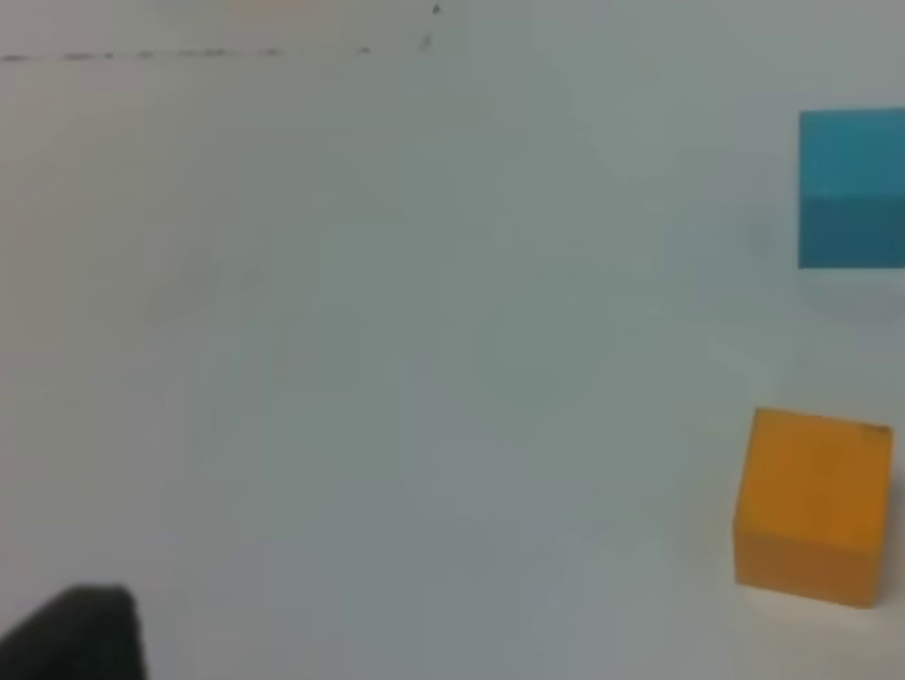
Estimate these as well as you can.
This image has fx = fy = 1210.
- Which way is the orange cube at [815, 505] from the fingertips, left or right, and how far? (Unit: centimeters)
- 7.8 cm right.
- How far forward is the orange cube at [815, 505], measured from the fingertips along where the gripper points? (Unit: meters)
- 0.201 m.
